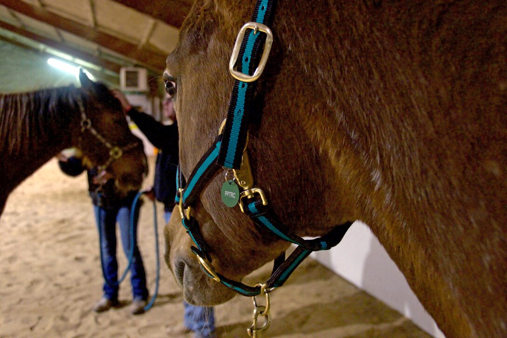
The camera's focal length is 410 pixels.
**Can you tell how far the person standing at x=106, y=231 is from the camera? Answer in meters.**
Approximately 2.9 meters.

